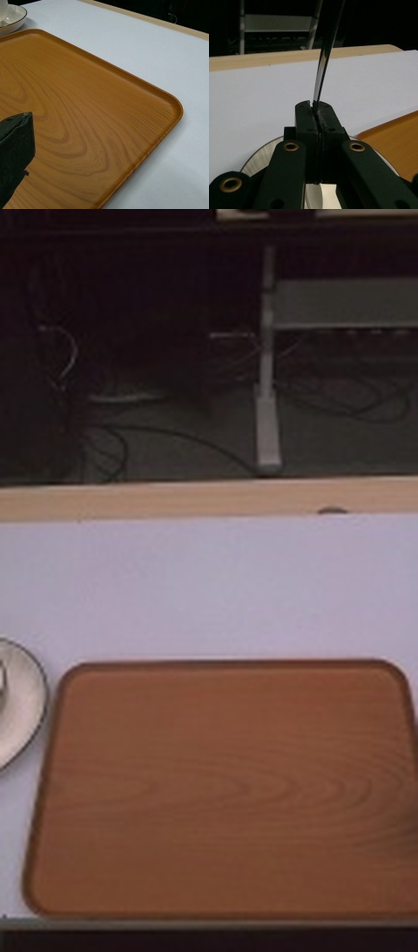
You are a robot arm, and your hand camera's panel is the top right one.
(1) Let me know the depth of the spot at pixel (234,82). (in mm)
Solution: 341mm
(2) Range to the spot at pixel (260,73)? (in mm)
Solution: 382mm
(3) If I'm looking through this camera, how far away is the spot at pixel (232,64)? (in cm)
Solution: 41.2cm
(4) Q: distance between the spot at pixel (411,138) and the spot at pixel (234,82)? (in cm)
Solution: 32.8cm
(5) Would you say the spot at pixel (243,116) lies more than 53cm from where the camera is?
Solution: No
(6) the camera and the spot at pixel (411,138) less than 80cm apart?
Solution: Yes
